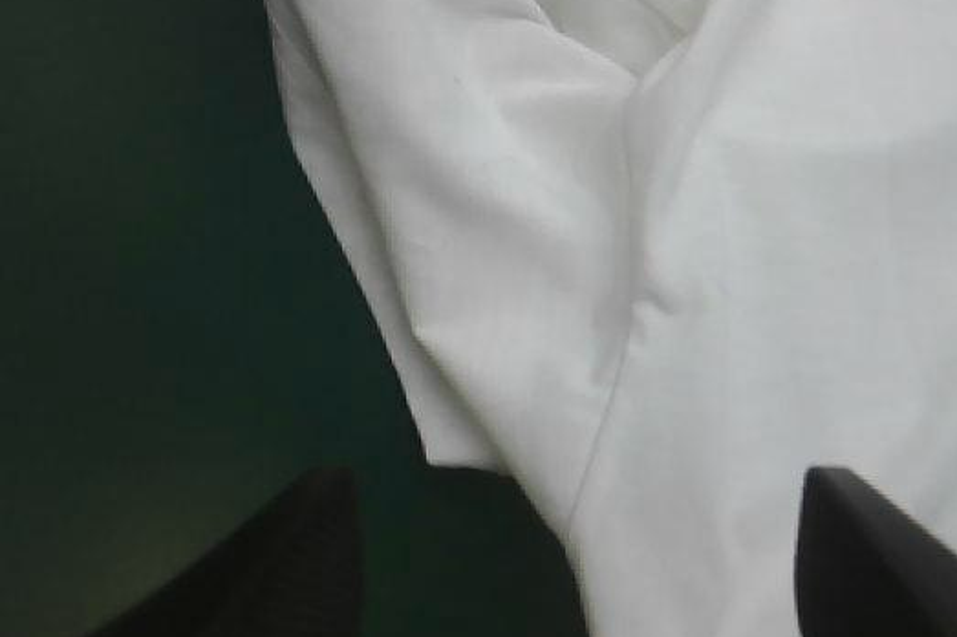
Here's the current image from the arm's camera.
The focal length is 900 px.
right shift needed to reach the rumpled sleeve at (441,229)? no
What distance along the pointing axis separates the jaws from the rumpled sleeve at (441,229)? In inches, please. about 5.0 in
